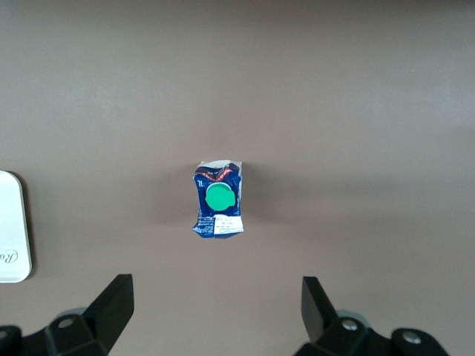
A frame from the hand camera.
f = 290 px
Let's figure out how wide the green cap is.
3.4 centimeters

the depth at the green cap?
34.0 centimeters

